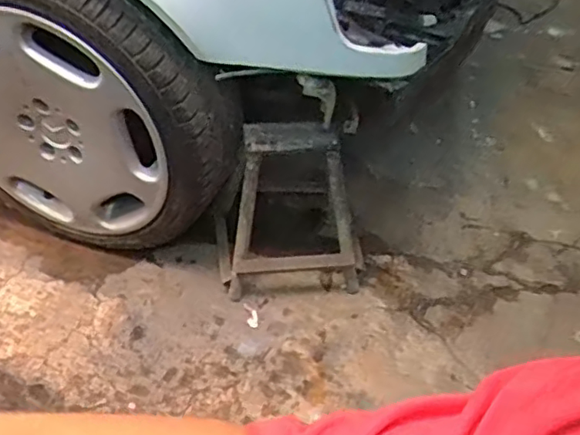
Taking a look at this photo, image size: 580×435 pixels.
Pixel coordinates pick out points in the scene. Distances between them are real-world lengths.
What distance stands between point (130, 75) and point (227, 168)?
240mm

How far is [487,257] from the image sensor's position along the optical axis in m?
1.394

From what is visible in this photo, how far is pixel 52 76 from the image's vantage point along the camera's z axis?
1.033 meters

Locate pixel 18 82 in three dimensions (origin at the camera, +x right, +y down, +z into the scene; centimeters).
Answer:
(-48.1, -24.0, 107.6)

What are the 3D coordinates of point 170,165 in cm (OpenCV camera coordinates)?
(-21.4, -9.3, 108.1)

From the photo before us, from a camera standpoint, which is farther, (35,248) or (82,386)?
(35,248)

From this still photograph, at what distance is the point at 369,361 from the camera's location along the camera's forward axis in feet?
3.778

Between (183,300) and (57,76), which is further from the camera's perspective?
(183,300)

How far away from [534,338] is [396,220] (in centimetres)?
40.8

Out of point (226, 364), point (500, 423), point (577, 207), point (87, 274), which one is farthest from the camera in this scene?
point (577, 207)

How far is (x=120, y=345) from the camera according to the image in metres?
1.143

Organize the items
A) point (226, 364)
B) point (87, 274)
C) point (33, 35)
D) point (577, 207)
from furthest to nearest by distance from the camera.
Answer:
point (577, 207)
point (87, 274)
point (226, 364)
point (33, 35)

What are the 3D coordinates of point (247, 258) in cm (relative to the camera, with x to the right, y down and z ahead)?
(-8.5, 8.2, 120.9)

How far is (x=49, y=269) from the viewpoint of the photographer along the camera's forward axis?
49.28 inches

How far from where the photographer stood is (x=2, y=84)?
1093 mm

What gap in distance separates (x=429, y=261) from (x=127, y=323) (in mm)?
670

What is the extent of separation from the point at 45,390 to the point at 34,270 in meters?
0.290

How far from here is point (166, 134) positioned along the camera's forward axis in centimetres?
104.0

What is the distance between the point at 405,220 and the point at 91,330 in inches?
29.81

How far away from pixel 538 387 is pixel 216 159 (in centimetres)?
85.8

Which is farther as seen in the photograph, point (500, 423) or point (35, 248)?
point (35, 248)

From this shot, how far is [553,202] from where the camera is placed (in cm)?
161.1

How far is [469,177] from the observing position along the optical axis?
158.5cm
